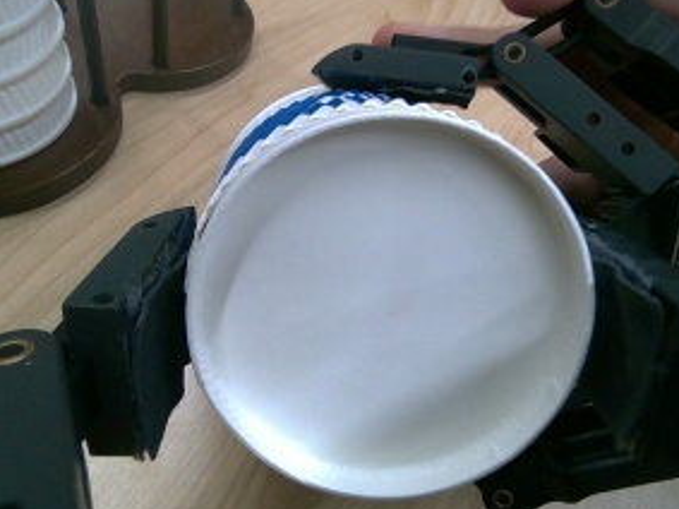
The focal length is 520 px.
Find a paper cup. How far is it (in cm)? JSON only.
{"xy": [389, 277], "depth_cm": 7.9}
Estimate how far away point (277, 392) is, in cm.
8.2
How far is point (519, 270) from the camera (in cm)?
7.8
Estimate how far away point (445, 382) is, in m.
0.08
